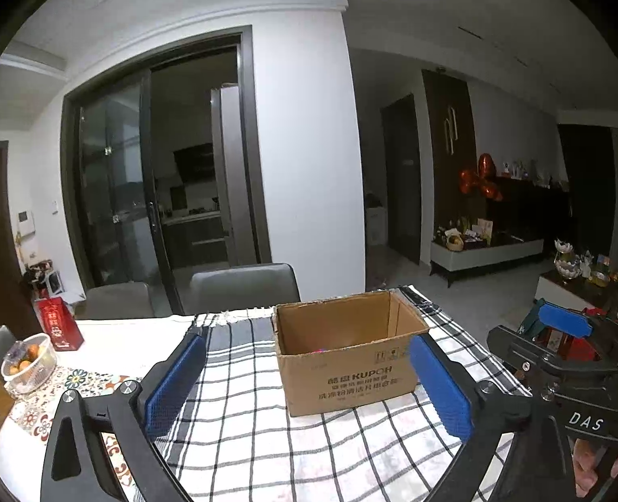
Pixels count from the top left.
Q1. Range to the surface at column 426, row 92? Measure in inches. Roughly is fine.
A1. 80 inches

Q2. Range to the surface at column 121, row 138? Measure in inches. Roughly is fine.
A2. 48 inches

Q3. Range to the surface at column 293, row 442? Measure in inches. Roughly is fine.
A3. 12 inches

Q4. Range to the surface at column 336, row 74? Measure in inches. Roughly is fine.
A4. 49 inches

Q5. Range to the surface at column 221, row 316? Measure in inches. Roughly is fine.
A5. 28 inches

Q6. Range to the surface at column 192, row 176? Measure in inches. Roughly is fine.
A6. 132 inches

